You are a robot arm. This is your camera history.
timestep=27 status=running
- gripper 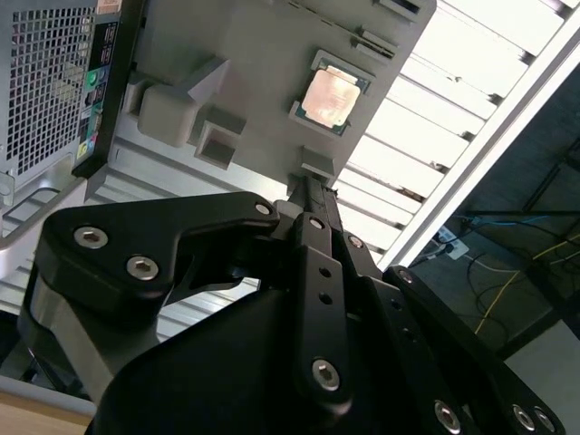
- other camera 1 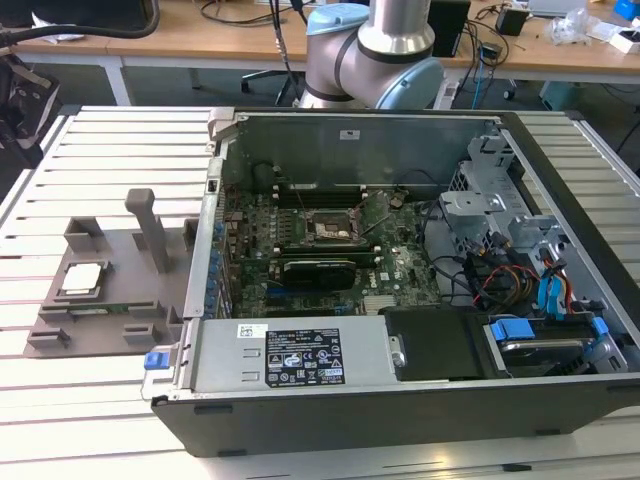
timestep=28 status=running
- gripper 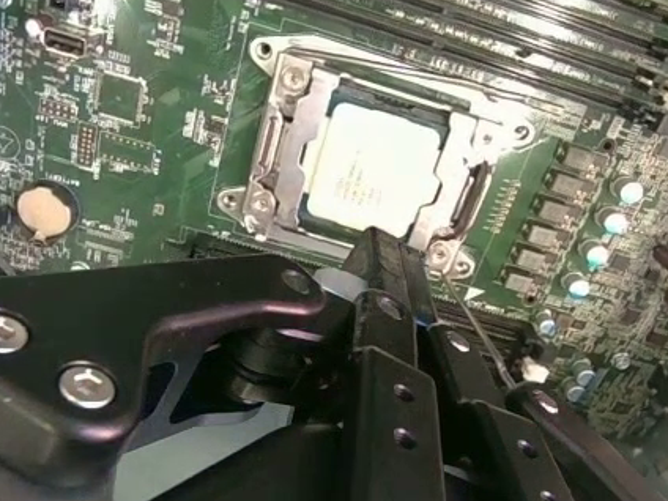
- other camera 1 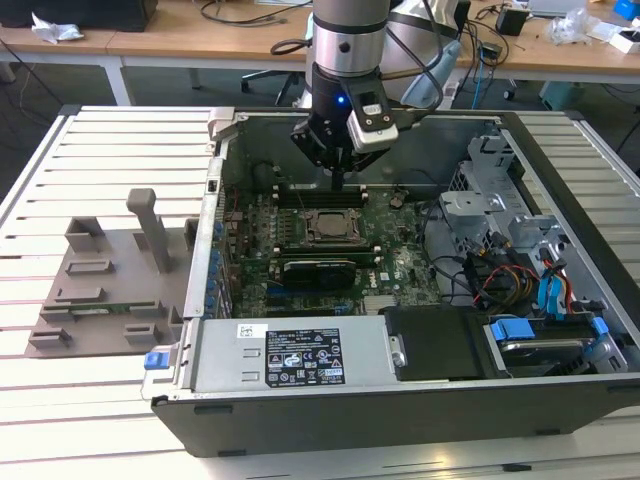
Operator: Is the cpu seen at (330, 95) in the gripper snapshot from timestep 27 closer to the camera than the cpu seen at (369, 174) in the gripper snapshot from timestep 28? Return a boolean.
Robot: False
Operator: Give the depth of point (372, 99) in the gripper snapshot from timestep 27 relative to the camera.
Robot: ~0.328 meters.
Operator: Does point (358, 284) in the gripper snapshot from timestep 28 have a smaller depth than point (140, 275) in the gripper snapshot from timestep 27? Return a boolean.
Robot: False
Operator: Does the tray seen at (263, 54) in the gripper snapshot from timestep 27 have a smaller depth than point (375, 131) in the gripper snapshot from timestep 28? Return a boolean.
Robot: False
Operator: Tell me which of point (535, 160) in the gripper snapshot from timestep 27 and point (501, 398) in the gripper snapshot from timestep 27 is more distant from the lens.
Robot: Point (535, 160) in the gripper snapshot from timestep 27.
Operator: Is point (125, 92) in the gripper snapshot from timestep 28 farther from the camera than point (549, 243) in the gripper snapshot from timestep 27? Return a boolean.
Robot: False
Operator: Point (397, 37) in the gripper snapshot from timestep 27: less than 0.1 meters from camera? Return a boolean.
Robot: False
